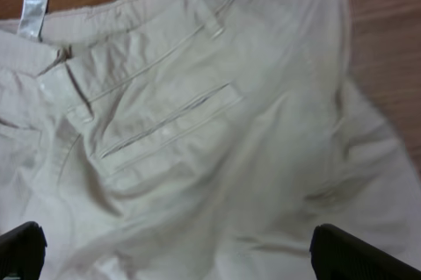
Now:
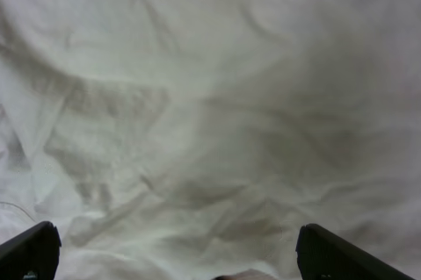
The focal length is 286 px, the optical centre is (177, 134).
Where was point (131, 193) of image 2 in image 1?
out of view
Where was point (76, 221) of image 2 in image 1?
out of view
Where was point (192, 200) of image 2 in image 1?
out of view
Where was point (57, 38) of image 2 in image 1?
[162, 167]
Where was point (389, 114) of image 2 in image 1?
out of view
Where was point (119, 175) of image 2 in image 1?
out of view
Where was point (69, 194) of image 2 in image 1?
out of view
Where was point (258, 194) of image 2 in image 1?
out of view
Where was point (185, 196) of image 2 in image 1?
out of view
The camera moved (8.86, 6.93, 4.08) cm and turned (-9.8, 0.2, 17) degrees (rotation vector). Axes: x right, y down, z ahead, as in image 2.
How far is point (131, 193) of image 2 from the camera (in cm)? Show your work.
In image 1: out of view, so can't triangulate
Depth ≈ 25.5 cm
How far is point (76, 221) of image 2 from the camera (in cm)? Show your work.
In image 1: out of view, so can't triangulate
Depth ≈ 28.8 cm
